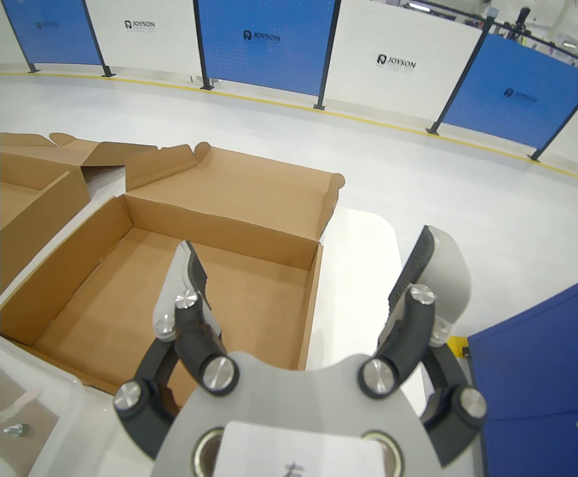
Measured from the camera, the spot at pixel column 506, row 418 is 71 cm away.
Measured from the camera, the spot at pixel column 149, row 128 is 195 cm away.
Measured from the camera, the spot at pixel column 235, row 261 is 34 cm away.
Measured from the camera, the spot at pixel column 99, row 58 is 270 cm away.
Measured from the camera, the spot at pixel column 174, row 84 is 280 cm away.
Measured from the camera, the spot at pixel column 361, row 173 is 195 cm away.
